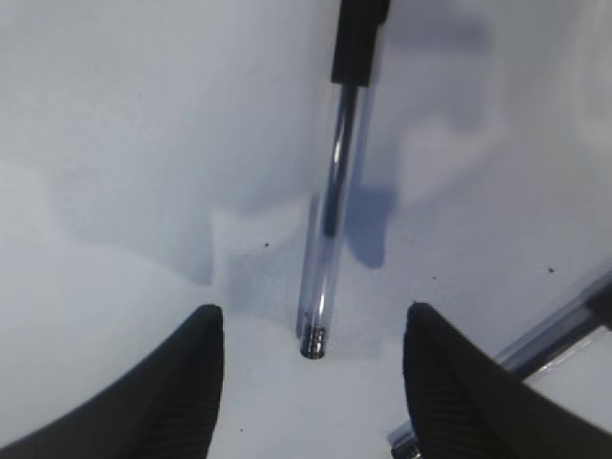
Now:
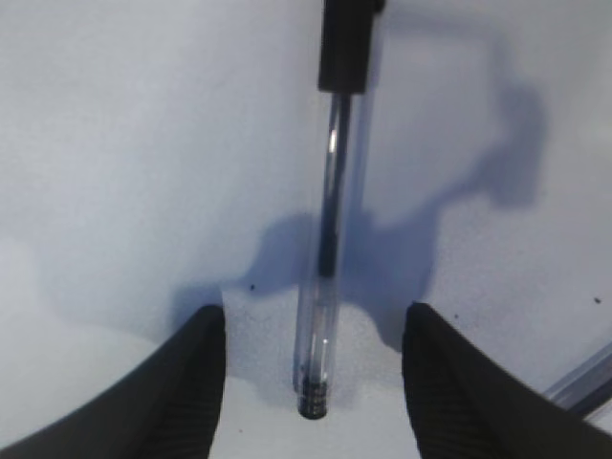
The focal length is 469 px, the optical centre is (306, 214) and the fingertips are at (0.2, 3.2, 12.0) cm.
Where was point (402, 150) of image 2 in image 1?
[395, 136]
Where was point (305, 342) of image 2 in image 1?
[309, 290]
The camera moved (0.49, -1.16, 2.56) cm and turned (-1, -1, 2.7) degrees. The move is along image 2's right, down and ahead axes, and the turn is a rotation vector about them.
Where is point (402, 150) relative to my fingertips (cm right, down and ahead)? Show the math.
In image 1: (395, 136)
Lens distortion: small
Without the rotation = (395, 136) rotated by (1, 1, -2.7) degrees = (400, 123)
Parallax in y = 123 - 150 = -27 px
Pixels from centre = 123 - 214 = -91 px
Depth = (focal length * move down - pixels from centre * move ahead) / parallax = (469 * (-1.16) - (-91) * 2.56) / (-27) = (-544.04 - (-232.96)) / (-27) = -311.08 / (-27) = 11.5 cm
Right of the camera = (x - centre x) * depth / focal length = (402 - 306) * 11.5 / 469 = 2.4 cm
Down from the camera = (y - centre y) * depth / focal length = (150 - 214) * 11.5 / 469 = -1.6 cm
Offset = (right, down, depth) - fingertips = (2.4, -1.6, 11.5) - (0.2, 3.2, 12.0) = (2.2, -4.8, -0.5) cm
Between the fingers? no
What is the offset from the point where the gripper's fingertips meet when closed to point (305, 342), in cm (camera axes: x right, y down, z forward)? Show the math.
In image 1: (309, 290)
Lens distortion: small
Without the rotation = (309, 290) rotated by (1, 1, -2.7) degrees = (321, 281)
Parallax in y = 281 - 342 = -61 px
Pixels from centre = 281 - 214 = 67 px
Depth = (focal length * move down - pixels from centre * move ahead) / parallax = (469 * (-1.16) - 67 * 2.56) / (-61) = (-544.04 - 171.52) / (-61) = -715.56 / (-61) = 11.7 cm
Right of the camera = (x - centre x) * depth / focal length = (305 - 306) * 11.7 / 469 = 0.0 cm
Down from the camera = (y - centre y) * depth / focal length = (342 - 214) * 11.7 / 469 = 3.2 cm
Offset = (right, down, depth) - fingertips = (0.0, 3.2, 11.7) - (0.2, 3.2, 12.0) = (-0.2, 0.0, -0.3) cm
Between the fingers? yes
